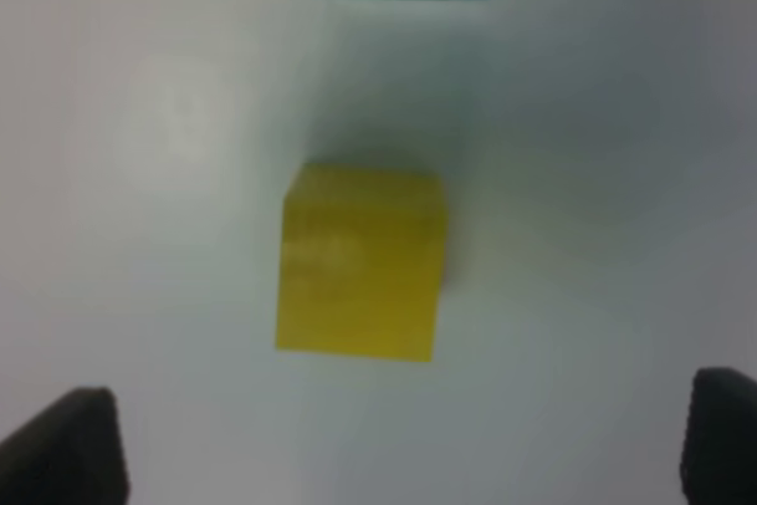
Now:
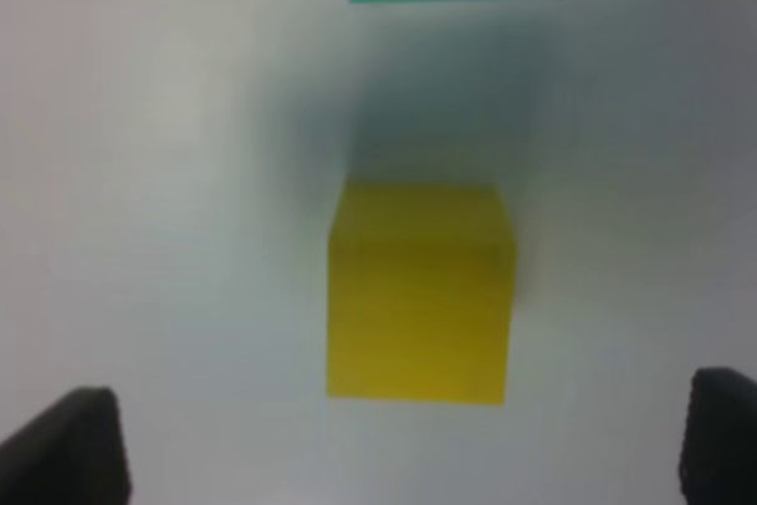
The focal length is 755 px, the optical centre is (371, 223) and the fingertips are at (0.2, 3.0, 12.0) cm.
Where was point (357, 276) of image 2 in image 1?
[307, 238]
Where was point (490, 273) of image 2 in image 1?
[423, 241]
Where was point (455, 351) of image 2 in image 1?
[390, 310]
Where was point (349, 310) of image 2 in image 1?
[299, 269]
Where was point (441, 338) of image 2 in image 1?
[378, 298]
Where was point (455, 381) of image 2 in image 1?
[389, 337]
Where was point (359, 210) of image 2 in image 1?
[313, 183]
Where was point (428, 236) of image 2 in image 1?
[370, 206]
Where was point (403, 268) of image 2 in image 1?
[348, 232]
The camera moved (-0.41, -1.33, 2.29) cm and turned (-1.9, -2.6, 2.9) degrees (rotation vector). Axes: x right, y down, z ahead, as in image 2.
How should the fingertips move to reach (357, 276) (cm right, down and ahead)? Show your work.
In image 1: (307, 238)
Lens distortion: small
With the camera's turn undone = (307, 238) rotated by (1.9, 2.6, -2.9) degrees = (342, 215)
Parallax in y = 215 - 276 = -61 px
Pixels from centre = 215 - 223 = -8 px
Depth = (focal length * move down - pixels from centre * move ahead) / parallax = (755 * (-1.33) - (-8) * 2.29) / (-61) = (-1004.15 - (-18.32)) / (-61) = -985.83 / (-61) = 16.2 cm
Right of the camera = (x - centre x) * depth / focal length = (357 - 371) * 16.2 / 755 = -0.3 cm
Down from the camera = (y - centre y) * depth / focal length = (276 - 223) * 16.2 / 755 = 1.1 cm
From the fingertips = (right, down, depth) - fingertips = (-0.3, 1.1, 16.2) - (0.2, 3.0, 12.0) = (-0.5, -1.9, 4.2) cm
Between the fingers? no
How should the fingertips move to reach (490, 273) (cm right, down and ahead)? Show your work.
In image 1: (423, 241)
Lens distortion: small
With the camera's turn undone = (423, 241) rotated by (1.9, 2.6, -2.9) degrees = (458, 212)
Parallax in y = 212 - 273 = -61 px
Pixels from centre = 212 - 223 = -11 px
Depth = (focal length * move down - pixels from centre * move ahead) / parallax = (755 * (-1.33) - (-11) * 2.29) / (-61) = (-1004.15 - (-25.19)) / (-61) = -978.96 / (-61) = 16.0 cm
Right of the camera = (x - centre x) * depth / focal length = (490 - 371) * 16.0 / 755 = 2.5 cm
Down from the camera = (y - centre y) * depth / focal length = (273 - 223) * 16.0 / 755 = 1.1 cm
From the fingertips = (right, down, depth) - fingertips = (2.5, 1.1, 16.0) - (0.2, 3.0, 12.0) = (2.3, -1.9, 4.0) cm
Between the fingers? no
